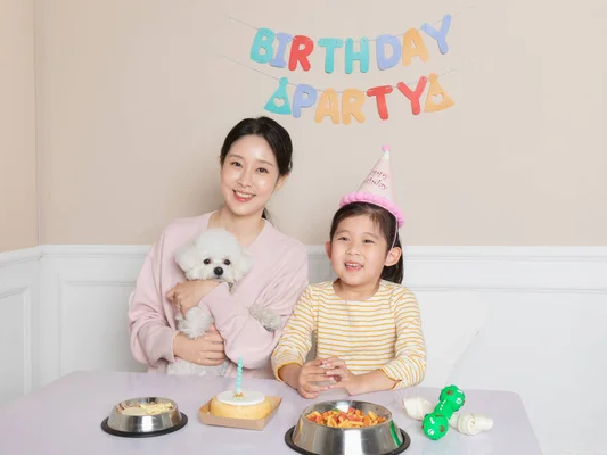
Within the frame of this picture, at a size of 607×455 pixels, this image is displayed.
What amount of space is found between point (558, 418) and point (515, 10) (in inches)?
61.2

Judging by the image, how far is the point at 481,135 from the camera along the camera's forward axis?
2.61 meters

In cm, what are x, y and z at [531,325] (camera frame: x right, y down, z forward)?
(87, 38, 264)

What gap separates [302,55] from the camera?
2658 mm

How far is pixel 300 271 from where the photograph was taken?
85.4 inches

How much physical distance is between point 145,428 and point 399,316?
0.82 meters

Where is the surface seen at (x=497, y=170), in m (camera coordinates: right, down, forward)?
(0.73, -0.22, 2.62)

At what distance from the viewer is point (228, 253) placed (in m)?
2.00

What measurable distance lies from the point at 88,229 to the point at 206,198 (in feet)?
1.75

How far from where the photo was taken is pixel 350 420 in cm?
126

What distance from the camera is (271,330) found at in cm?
204

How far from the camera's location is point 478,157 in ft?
8.60

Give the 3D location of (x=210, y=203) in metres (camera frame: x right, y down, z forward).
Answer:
(-0.38, -0.10, 2.78)

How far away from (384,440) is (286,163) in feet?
3.90

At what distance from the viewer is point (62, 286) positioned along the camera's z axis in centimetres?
290

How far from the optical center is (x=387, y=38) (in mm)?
2625

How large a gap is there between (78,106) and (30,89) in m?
0.20

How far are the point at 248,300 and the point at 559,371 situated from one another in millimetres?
1307
